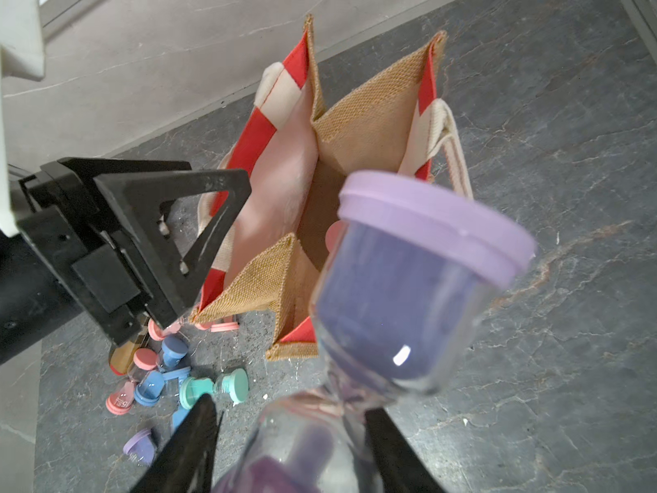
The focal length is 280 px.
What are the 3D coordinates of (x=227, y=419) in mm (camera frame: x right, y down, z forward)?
(-160, 253, 415)

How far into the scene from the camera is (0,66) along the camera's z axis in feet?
0.251

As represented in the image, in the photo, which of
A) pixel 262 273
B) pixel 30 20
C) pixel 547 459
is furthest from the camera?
pixel 547 459

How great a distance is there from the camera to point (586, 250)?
0.375 metres

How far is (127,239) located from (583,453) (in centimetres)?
47.7

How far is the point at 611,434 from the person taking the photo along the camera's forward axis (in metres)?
0.340

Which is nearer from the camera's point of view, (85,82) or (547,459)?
(547,459)

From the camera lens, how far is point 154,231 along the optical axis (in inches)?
4.35

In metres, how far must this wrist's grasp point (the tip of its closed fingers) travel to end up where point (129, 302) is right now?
0.090

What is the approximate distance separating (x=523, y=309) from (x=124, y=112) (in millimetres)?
746

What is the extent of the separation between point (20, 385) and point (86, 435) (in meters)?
0.228

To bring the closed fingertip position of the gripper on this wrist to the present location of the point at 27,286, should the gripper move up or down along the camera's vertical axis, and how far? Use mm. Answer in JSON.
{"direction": "up", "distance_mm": 36}

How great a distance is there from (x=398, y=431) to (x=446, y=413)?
0.342m

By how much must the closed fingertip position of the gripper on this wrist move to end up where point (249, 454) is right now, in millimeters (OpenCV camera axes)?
(-11, 7, -14)

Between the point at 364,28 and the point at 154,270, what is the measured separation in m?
0.527

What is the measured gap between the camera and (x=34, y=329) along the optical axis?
10.0cm

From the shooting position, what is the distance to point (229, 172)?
14.0 cm

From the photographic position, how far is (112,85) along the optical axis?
1.507 ft

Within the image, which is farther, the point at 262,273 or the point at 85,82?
the point at 85,82

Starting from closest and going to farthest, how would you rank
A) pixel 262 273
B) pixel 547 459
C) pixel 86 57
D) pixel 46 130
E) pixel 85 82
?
pixel 262 273
pixel 547 459
pixel 86 57
pixel 85 82
pixel 46 130

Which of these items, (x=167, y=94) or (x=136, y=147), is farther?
(x=136, y=147)

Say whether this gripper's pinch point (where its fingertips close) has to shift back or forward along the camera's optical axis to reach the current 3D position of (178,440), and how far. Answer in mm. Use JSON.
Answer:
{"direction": "back", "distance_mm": 21}

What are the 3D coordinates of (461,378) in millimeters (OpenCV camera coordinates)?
(163, 155, 373)

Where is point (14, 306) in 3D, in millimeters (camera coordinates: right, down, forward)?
(-126, 22, 94)

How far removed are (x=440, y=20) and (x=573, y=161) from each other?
0.281 metres

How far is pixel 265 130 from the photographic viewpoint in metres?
0.226

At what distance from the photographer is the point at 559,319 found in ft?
1.203
